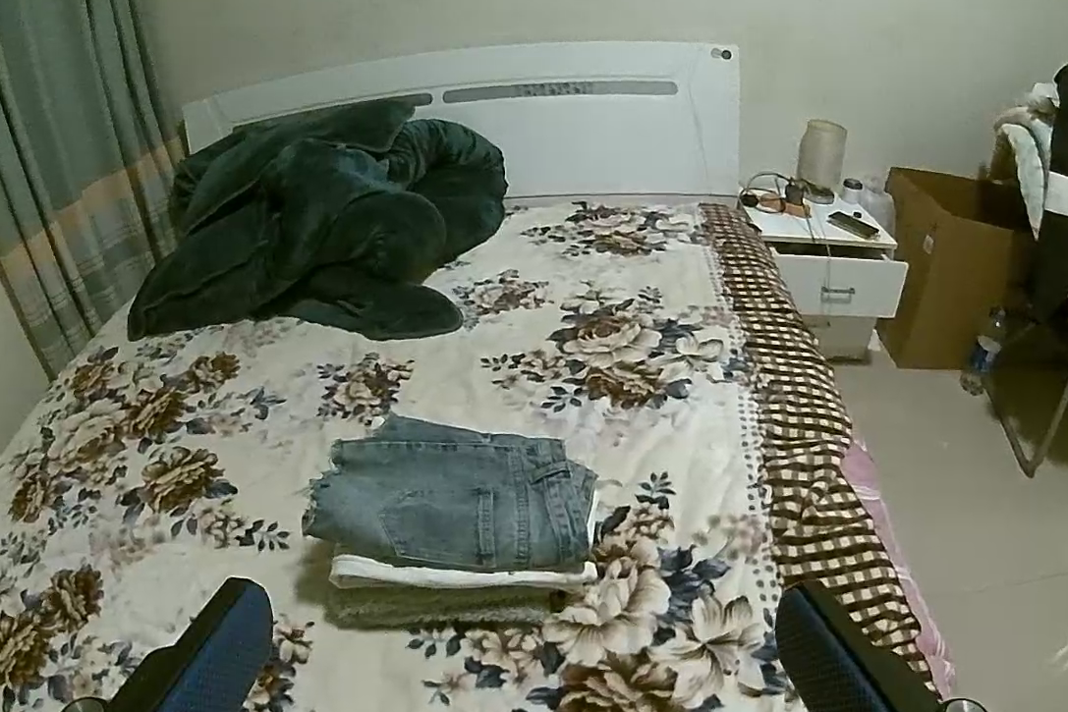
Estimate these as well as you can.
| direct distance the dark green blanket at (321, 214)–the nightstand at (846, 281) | 1.398 meters. |
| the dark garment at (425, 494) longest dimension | 0.317 meters. |
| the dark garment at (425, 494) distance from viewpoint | 0.714 meters. |
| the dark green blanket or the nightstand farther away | The nightstand. |
